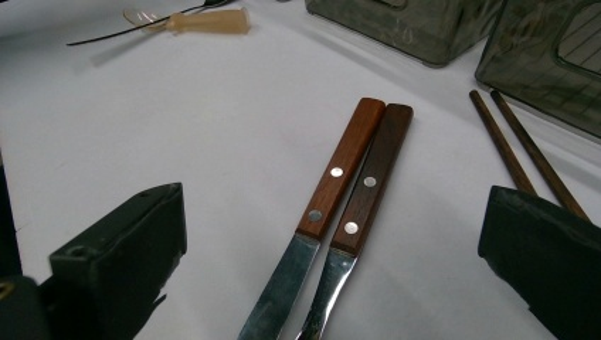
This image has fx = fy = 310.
distance camera the spot at (576,163)
(Unit: cm)
Answer: approx. 15.3 cm
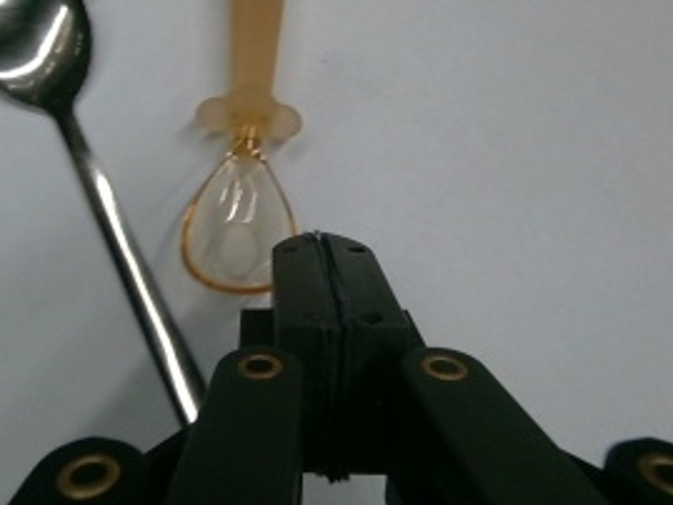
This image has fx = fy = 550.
distance camera the spot at (589,378)
(Unit: cm)
Answer: approx. 13.9 cm
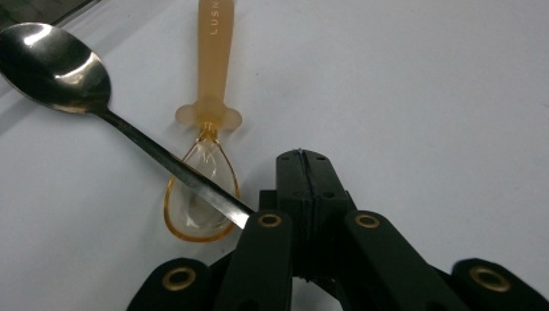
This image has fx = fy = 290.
distance camera the spot at (337,183)
(Unit: cm)
Answer: approx. 8.4 cm
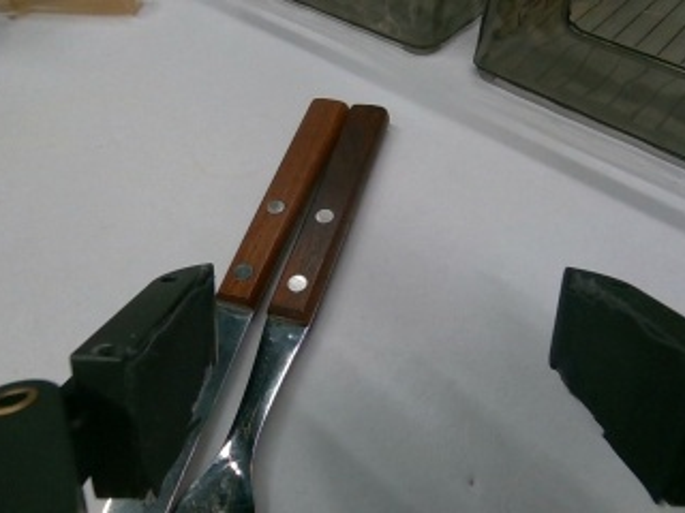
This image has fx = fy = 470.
distance camera the spot at (619,454)
(Unit: cm)
Answer: approx. 7.8 cm
